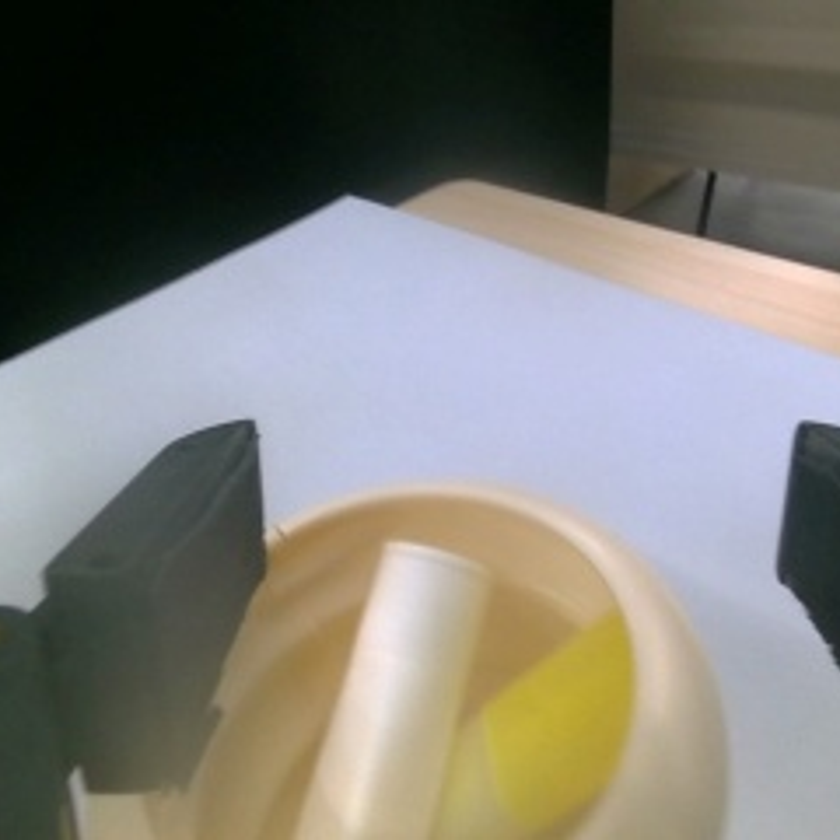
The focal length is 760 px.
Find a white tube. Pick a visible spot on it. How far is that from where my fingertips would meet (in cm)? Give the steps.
Where the fingertips would meet: at (513, 463), depth ~ 11.2 cm
White tube: at (397, 691), depth ~ 14.4 cm
Forward = object depth - fingertip depth = 14.4 - 11.2 = 3.2 cm
Right of the fingertips ~ -1.9 cm
Down from the fingertips ~ 4.5 cm
Distance = sqrt(forward**2 + right**2 + down**2) = sqrt(3.2**2 + (-1.9)**2 + 4.5**2) = 5.8 cm
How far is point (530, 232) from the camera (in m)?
0.505
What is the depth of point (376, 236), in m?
0.489
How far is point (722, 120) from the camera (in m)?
1.413
